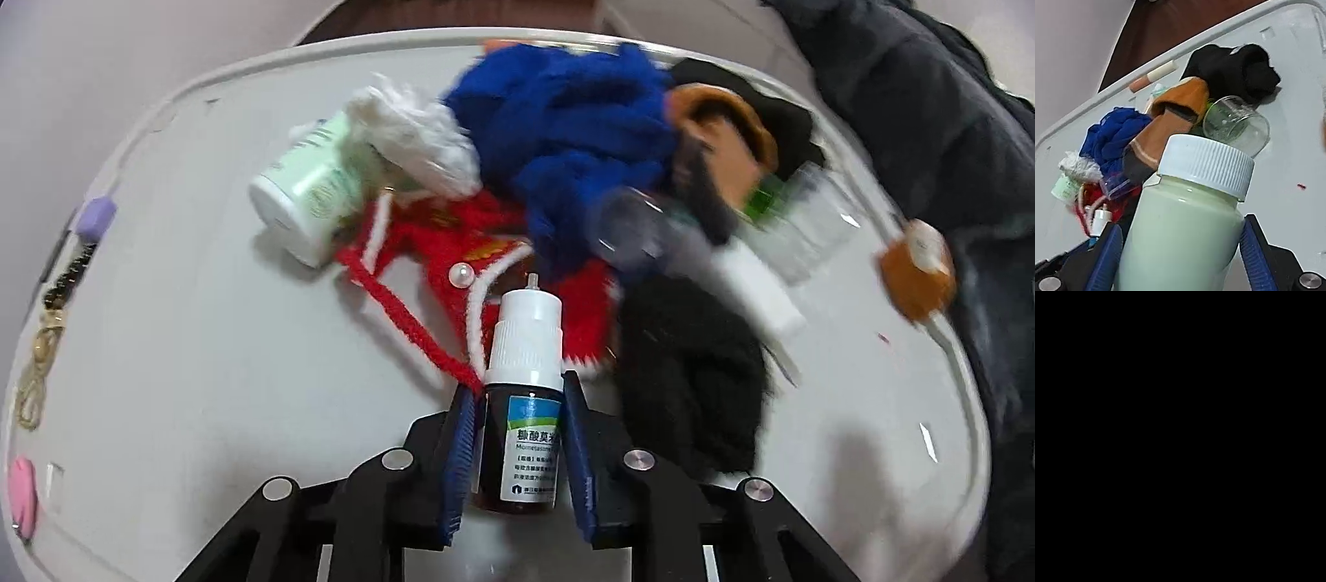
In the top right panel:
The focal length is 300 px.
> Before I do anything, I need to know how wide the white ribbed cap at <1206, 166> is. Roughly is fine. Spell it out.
Sixteen millimetres.
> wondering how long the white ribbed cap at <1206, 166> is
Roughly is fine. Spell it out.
Thirty-four millimetres.
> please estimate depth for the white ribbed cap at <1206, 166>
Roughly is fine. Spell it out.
One hundred two millimetres.
